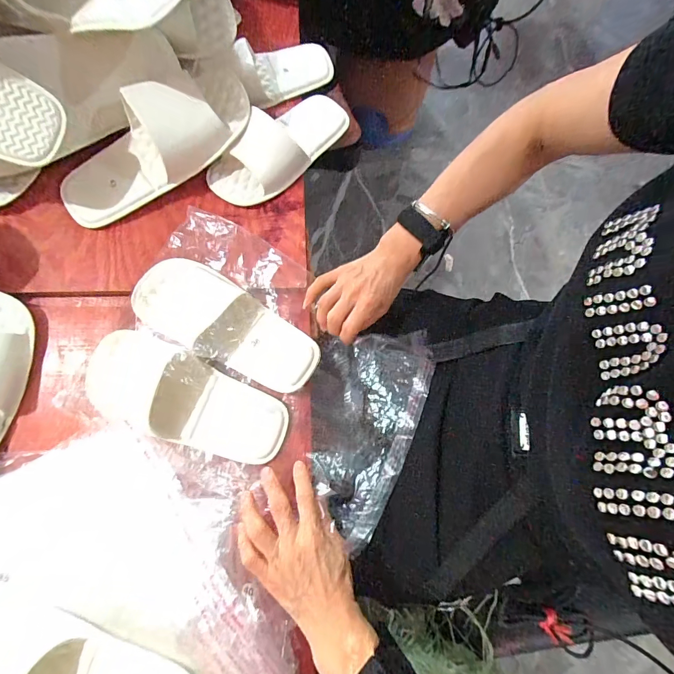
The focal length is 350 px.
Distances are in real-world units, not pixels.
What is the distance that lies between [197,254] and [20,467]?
0.297 metres

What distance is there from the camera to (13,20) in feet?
1.307

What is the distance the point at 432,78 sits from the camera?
888 millimetres

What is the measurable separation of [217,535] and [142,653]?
0.325 ft

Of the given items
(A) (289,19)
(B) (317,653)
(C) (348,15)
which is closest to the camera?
(B) (317,653)

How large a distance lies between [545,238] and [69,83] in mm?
1134

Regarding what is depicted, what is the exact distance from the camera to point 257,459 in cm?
39.6

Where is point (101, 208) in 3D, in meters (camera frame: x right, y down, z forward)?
(-0.297, -0.162, 0.444)

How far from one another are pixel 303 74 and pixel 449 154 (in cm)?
69.6

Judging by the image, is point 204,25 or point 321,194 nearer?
point 204,25

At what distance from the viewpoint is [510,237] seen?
104.3 centimetres

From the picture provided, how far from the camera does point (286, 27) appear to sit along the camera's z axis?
56.8cm

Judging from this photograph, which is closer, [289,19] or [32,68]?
[32,68]

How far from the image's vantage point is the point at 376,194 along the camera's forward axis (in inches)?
39.81

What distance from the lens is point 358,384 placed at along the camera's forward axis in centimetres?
44.4

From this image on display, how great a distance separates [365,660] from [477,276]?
921 mm

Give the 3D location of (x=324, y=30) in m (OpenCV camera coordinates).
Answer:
(-0.028, -0.682, 0.784)

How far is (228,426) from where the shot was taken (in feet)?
1.330

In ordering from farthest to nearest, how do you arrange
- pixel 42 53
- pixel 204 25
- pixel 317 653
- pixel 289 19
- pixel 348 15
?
pixel 348 15 → pixel 289 19 → pixel 204 25 → pixel 42 53 → pixel 317 653

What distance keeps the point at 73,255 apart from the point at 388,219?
2.532 feet

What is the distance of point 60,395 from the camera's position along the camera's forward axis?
1.301 ft

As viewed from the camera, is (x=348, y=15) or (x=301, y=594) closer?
(x=301, y=594)

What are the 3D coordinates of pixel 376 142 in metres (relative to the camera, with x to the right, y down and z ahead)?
(0.111, -0.548, 0.994)
